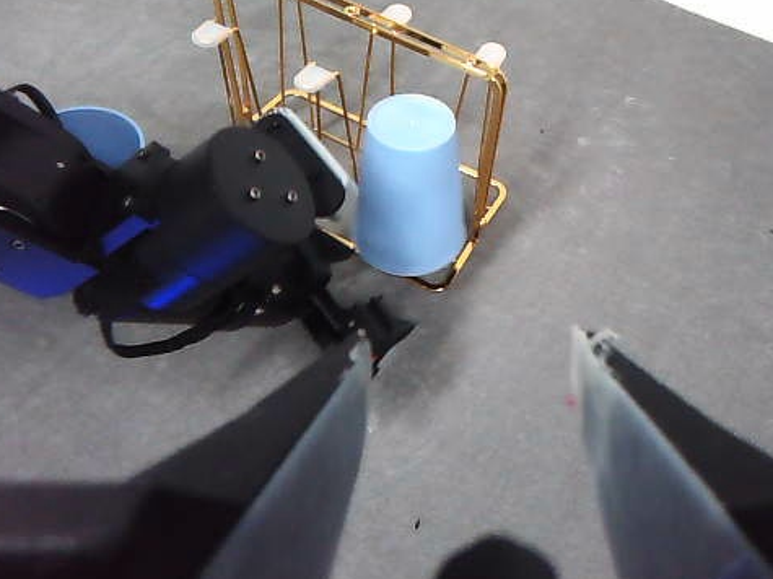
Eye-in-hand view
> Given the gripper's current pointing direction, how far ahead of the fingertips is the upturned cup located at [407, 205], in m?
about 0.323 m
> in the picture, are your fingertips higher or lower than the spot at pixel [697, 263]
lower
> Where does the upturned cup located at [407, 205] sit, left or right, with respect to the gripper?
left
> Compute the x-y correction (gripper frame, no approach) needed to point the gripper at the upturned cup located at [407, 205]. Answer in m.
0.050 m left and 0.096 m down
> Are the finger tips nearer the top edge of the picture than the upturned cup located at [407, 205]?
no
